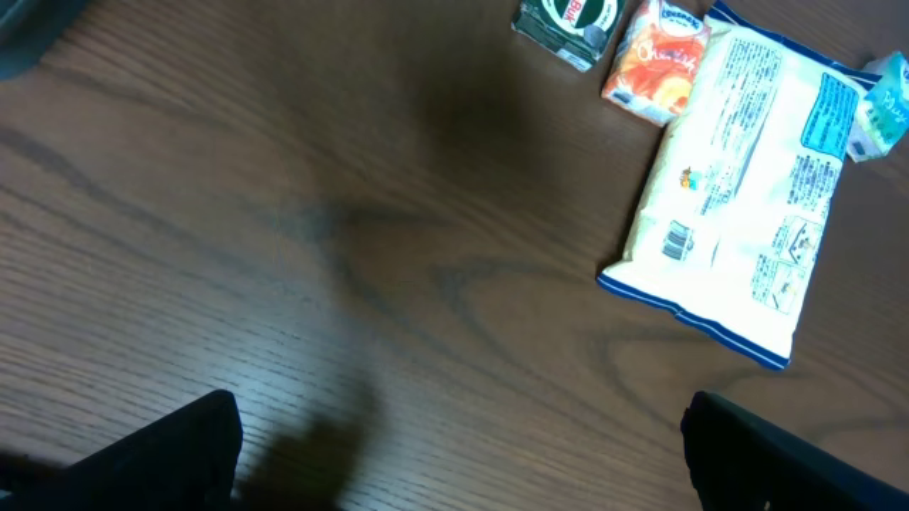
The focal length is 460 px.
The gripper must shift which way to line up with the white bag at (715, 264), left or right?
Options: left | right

right

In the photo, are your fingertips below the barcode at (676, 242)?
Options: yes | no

yes

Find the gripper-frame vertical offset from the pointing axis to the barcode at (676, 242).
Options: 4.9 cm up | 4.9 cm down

4.9 cm down

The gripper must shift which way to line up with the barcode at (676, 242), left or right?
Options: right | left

right

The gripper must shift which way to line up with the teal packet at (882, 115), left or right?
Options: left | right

right

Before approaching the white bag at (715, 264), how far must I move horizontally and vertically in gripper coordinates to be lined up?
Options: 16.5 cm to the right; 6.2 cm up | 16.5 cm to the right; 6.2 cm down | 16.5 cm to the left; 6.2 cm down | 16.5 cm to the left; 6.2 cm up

16.5 cm to the right; 6.2 cm down

